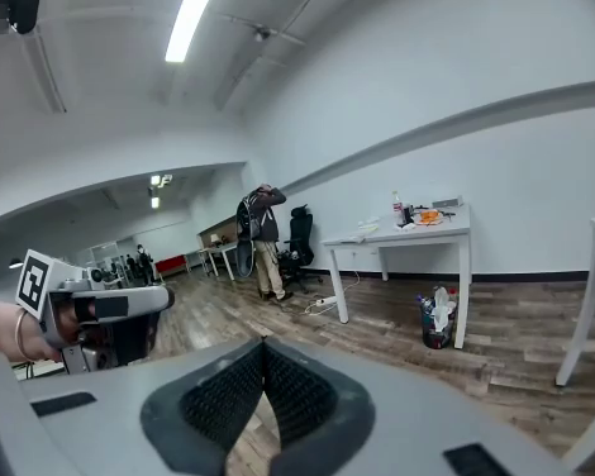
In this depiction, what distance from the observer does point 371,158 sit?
1.97 metres

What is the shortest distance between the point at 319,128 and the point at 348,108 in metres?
0.43

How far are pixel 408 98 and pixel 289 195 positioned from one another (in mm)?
1983

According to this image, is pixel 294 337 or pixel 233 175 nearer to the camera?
pixel 294 337

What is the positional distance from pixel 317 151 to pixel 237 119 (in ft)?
5.65

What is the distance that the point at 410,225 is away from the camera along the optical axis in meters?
1.12

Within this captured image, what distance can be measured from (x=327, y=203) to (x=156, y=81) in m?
2.96

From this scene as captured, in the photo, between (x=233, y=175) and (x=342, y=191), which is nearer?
(x=342, y=191)

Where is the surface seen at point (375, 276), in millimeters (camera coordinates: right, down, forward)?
(982, 474, 2348)

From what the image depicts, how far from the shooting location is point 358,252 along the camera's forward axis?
95.36 inches

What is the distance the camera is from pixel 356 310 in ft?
5.78

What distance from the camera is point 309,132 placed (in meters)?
2.27

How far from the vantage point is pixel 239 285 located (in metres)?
3.41

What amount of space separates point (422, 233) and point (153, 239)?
6.27 metres

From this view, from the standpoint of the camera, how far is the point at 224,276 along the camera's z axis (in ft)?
14.18

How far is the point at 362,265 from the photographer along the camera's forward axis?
2.44 meters

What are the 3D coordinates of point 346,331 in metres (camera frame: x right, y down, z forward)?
(0.418, 0.758, 1.490)

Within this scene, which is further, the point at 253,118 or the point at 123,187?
the point at 123,187

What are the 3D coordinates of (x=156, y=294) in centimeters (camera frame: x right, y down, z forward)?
(-14.4, 5.9, 16.0)

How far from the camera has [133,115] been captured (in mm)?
1809

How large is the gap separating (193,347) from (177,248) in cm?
459.2

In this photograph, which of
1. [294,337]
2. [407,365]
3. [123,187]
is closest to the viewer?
[407,365]

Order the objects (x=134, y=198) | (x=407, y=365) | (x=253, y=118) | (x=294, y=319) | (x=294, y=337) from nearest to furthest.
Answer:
(x=407, y=365) < (x=294, y=337) < (x=294, y=319) < (x=253, y=118) < (x=134, y=198)
